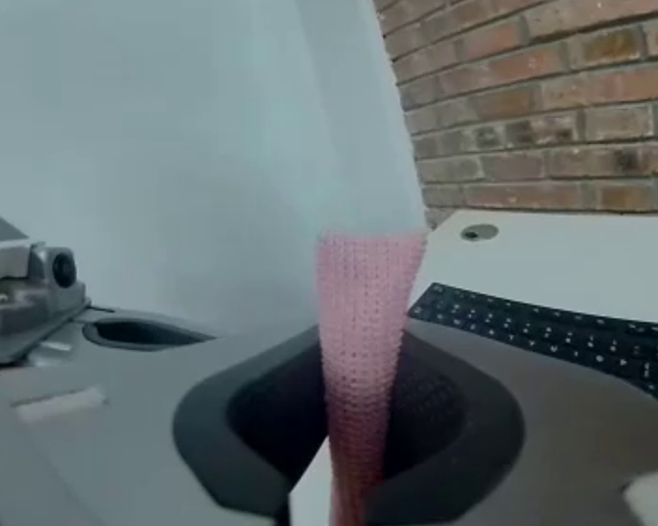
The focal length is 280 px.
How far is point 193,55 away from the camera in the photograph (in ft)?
1.363

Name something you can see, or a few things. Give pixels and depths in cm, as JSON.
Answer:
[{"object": "cloth", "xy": [367, 326], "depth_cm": 7.6}]

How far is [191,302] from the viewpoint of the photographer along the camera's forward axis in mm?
543

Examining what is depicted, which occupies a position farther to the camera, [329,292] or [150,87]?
[150,87]

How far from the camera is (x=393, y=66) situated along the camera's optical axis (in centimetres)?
51.1

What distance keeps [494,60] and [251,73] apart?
473 mm

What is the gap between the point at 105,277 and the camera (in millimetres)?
457

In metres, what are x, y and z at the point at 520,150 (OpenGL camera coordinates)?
(0.344, 0.184, -0.406)

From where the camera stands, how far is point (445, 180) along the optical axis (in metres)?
0.567

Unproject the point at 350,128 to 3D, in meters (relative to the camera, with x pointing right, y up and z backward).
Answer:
(0.040, 0.268, -0.520)

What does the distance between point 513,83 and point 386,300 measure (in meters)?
0.505

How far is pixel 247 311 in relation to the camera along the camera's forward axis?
0.590 metres

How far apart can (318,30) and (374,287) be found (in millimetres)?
572

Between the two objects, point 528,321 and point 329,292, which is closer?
point 329,292

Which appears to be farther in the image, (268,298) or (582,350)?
(268,298)

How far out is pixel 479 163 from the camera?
483 millimetres

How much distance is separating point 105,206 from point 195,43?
1.127 feet

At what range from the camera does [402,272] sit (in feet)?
0.252
